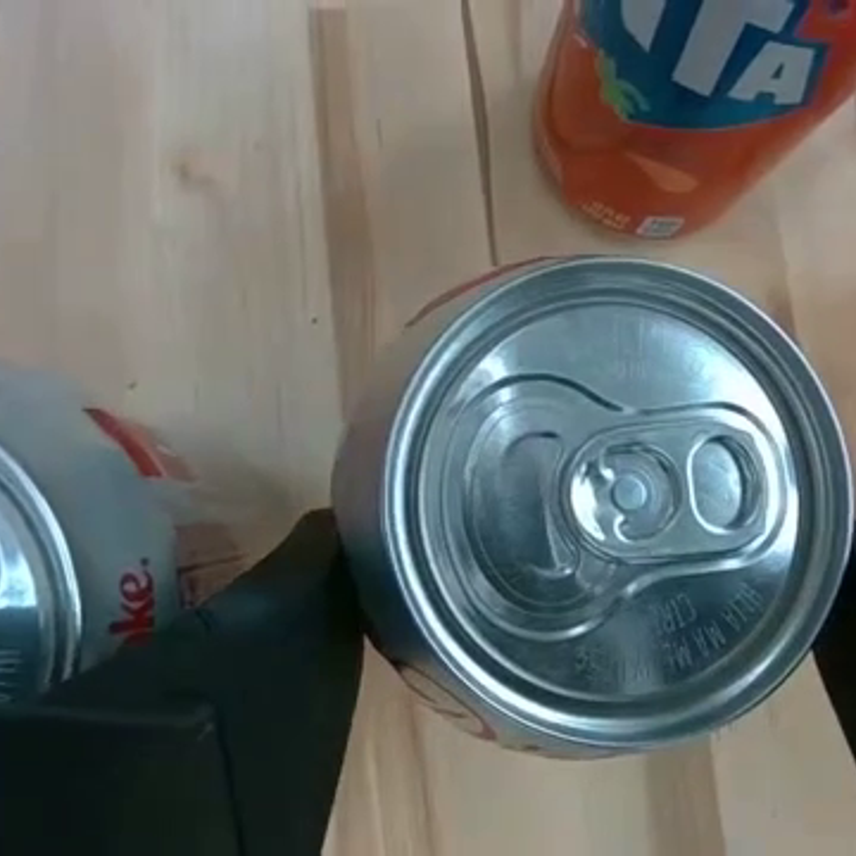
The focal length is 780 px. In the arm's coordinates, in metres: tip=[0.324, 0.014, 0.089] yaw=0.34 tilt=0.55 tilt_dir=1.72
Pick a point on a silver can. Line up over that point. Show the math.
Silver can: pixel (595, 495)
Going straight down, the gripper lands at: (609, 551)
Error right in the image ~ -0.007 m
Error up in the image ~ 0.006 m
Image right, in the arm's axes = (cos(yaw), sin(yaw)) = (cos(0.34), sin(0.34)) = (0.943, 0.333)
Image up, in the arm's axes = (-sin(yaw), cos(yaw)) = (-0.333, 0.943)
Move = error right * image right + error up * image up = -0.007 * (0.943, 0.333) + 0.006 * (-0.333, 0.943) = (-0.009, 0.003) m
Goal = tip + move = (0.324, 0.014) + (-0.009, 0.003) = (0.315, 0.017) m
Distance to move = sqrt((-0.009)**2 + 0.003**2) = 0.009 m
Lined up before the move (within 0.02 m)? 0.009 < 0.02, so yes
